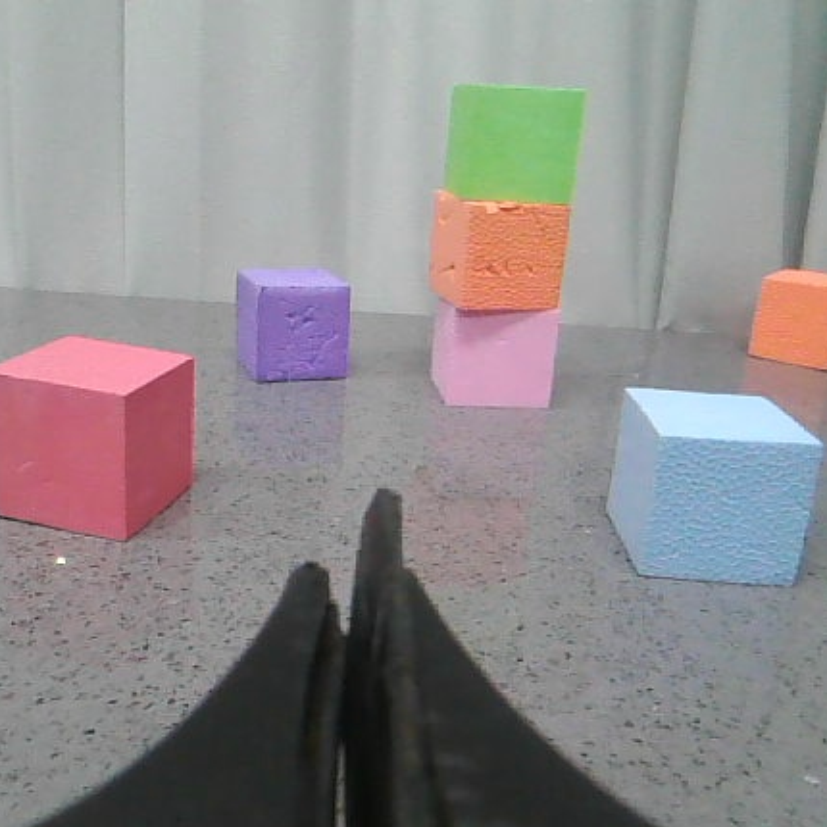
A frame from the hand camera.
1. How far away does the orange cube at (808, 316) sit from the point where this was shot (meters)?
around 0.680 m
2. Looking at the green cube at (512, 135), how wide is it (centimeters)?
around 7.2 cm
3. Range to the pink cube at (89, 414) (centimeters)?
around 35.4 cm
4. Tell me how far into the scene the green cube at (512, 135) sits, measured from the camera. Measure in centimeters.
around 50.5 cm
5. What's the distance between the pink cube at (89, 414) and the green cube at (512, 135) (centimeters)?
around 28.0 cm
